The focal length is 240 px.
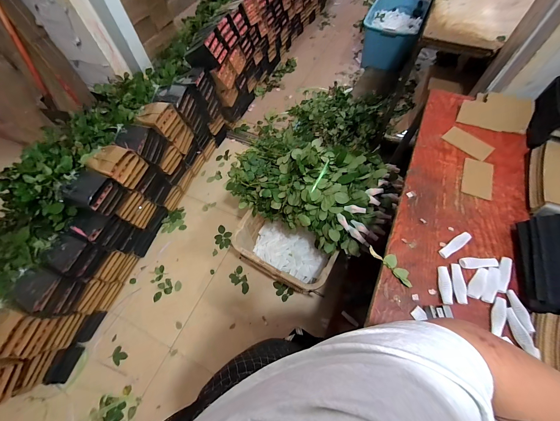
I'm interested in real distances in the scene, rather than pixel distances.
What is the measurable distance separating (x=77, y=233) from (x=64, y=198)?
0.168 meters

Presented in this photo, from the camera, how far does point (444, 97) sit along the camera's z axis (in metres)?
0.913

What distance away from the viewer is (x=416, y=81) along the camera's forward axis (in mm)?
2004

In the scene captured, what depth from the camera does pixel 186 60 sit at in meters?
1.547

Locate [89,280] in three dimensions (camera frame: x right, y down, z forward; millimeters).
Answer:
(-934, 345, 1189)

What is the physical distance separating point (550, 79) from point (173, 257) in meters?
1.827

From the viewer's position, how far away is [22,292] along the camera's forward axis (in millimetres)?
1015

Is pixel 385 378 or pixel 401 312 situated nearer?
pixel 385 378

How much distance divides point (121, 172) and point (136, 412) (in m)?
1.149

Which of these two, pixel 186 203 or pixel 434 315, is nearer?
pixel 434 315

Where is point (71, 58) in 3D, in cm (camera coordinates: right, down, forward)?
(-162.3, -118.3, 188.6)

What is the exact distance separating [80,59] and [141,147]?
1.262 m

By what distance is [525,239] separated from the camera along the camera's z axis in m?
0.607

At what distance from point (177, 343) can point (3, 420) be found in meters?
0.821

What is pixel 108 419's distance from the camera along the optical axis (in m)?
1.146

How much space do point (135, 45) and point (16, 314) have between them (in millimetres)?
1903

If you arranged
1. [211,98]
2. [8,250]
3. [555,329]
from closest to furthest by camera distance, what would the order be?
[555,329] → [8,250] → [211,98]

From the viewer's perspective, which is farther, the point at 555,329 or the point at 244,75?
the point at 244,75

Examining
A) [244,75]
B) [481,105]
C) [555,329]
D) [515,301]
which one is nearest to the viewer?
[555,329]

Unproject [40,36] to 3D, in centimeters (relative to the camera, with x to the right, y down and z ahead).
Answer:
(-178.5, -129.6, 180.5)

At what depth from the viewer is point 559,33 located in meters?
0.681

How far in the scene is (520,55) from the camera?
824 millimetres

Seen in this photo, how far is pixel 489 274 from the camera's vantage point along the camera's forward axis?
0.591 metres
